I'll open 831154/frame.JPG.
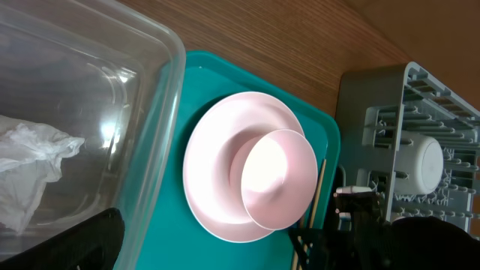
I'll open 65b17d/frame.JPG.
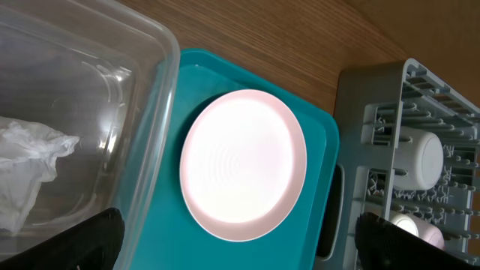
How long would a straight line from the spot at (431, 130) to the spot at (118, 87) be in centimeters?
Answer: 57.0 cm.
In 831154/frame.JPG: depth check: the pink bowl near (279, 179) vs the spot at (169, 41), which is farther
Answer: The pink bowl near (279, 179).
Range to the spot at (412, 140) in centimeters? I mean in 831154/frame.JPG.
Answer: 39.1 cm.
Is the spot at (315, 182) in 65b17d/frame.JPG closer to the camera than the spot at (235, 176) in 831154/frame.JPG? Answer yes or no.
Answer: No.
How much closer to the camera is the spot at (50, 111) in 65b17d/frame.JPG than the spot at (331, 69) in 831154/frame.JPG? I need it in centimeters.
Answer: 19.8 cm.
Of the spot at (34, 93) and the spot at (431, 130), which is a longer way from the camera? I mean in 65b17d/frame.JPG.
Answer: The spot at (431, 130).
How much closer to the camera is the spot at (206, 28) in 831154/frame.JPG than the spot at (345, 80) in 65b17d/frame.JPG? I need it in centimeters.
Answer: 12.1 cm.
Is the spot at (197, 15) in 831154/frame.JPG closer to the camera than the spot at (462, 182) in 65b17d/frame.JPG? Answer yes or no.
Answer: Yes.
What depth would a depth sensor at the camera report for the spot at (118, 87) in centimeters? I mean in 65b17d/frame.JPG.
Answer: 24.1 cm.
